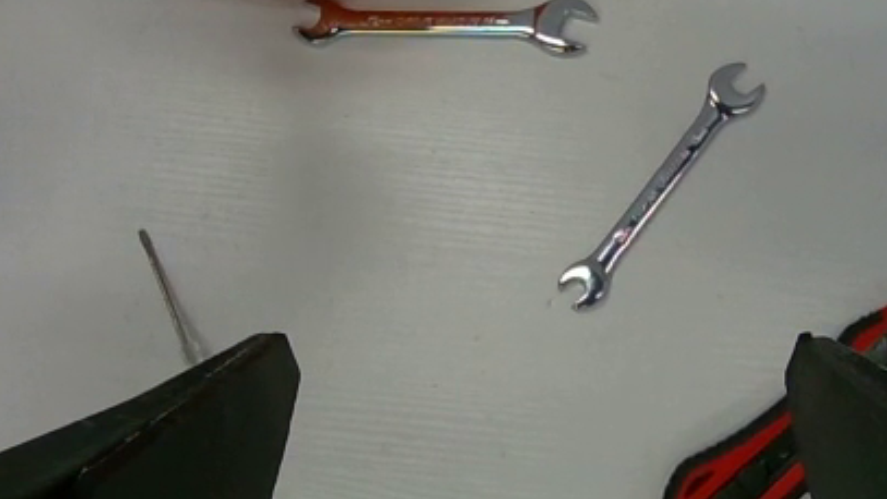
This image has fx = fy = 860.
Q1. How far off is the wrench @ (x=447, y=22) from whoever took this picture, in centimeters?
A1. 41.7

